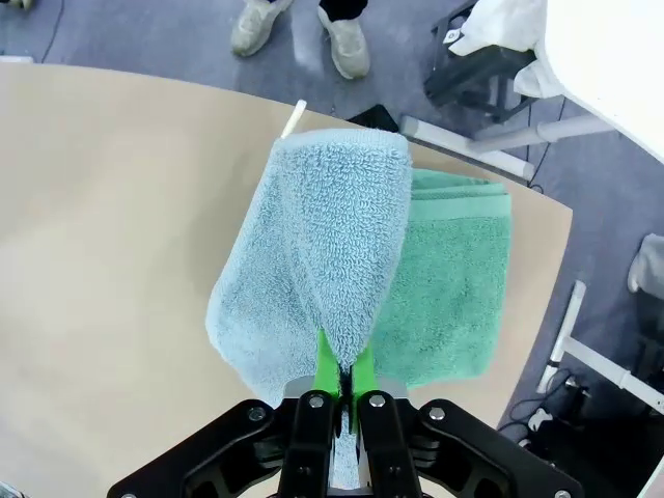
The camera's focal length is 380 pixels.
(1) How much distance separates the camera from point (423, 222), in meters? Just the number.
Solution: 0.303
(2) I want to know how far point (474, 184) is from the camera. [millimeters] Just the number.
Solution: 317
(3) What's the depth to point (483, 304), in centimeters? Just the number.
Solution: 31.6
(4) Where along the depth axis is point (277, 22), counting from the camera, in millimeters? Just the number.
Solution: 1062
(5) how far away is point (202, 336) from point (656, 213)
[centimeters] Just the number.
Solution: 195.1
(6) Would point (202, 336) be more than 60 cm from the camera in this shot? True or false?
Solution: false
